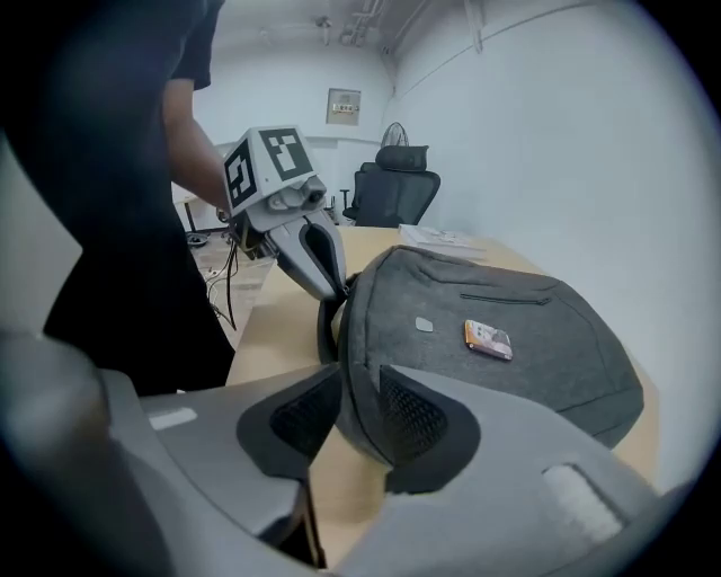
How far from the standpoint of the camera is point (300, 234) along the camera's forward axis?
0.174 metres

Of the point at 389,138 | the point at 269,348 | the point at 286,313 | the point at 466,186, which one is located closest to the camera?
the point at 269,348

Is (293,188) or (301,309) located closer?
(293,188)

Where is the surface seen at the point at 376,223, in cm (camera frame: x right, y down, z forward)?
(9.6, -36.6, 100.2)

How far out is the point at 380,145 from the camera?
6.761 feet

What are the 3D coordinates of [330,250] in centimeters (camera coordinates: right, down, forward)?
(-3.7, -4.1, 20.5)

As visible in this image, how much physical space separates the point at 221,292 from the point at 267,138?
5.751 ft

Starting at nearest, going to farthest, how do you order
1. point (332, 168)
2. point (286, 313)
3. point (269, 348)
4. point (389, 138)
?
point (269, 348), point (286, 313), point (389, 138), point (332, 168)

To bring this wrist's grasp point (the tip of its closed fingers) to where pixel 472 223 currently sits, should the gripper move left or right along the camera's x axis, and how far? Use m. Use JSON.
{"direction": "right", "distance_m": 0.694}

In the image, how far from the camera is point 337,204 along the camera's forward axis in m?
2.386

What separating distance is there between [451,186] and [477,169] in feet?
0.840

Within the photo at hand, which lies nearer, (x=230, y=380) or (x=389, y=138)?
(x=230, y=380)

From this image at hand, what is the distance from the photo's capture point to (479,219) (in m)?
0.853

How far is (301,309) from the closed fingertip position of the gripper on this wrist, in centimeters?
15.1

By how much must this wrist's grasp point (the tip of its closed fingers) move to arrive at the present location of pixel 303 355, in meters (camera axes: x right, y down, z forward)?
(-0.057, 0.027, 0.068)

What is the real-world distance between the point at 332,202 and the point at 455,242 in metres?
2.286

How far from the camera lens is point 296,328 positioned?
20.5cm

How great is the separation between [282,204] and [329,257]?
0.082 meters

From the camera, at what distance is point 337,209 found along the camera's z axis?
7.947 ft

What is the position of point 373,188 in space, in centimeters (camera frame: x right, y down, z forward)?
(7.8, -59.4, 98.2)

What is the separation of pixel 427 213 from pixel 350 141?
5.460ft

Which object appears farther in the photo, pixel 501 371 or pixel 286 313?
pixel 286 313

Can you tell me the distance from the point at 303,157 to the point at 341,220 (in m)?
2.491

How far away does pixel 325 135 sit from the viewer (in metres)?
1.857

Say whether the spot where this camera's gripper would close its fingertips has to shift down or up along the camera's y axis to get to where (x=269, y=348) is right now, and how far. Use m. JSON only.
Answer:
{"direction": "down", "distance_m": 0.023}

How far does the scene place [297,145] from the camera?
0.456 ft

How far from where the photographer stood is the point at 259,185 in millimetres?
112
